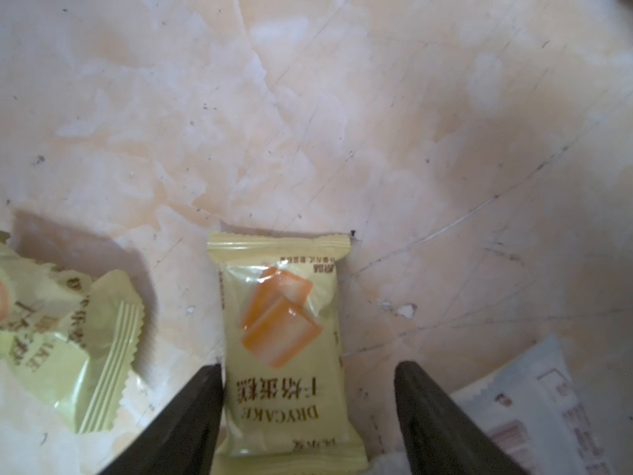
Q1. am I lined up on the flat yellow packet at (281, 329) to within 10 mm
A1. nope

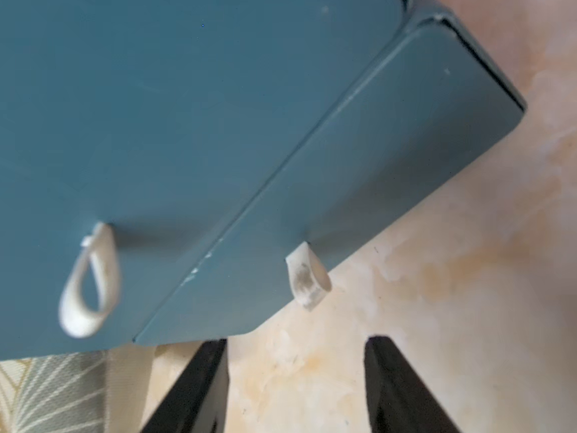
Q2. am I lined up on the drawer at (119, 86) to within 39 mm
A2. nope

